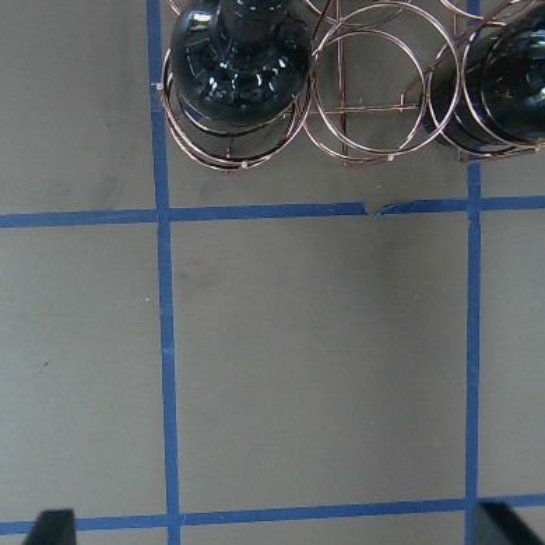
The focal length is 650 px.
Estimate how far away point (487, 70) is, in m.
0.361
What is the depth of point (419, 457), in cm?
51.2
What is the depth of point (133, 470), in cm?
50.4
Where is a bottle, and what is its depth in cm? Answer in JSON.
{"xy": [241, 49], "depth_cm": 28.9}
